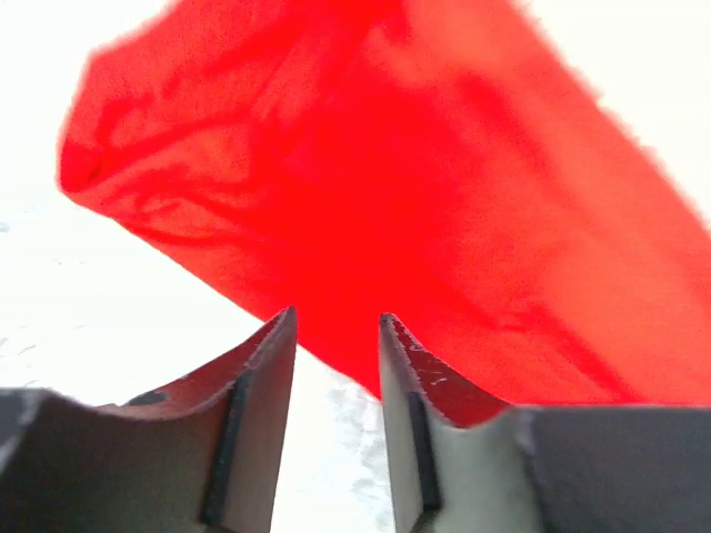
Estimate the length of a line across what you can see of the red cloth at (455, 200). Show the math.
Actual size ≈ 36.4 cm
Edges: (71, 198), (681, 202)
Size in the image = √((681 - 71)² + (202 - 198)²) = 610 px
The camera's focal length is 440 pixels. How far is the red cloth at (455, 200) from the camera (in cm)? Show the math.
Depth = focal length · actual size / size in the image = 440 · 36.4 / 610 = 26.3 cm
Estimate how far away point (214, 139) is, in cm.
22.9
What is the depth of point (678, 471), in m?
0.030
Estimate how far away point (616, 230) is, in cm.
27.6
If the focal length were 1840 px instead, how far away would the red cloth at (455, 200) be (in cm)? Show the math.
Depth = focal length · actual size / size in the image = 1840 · 36.4 / 610 = 109.8 cm
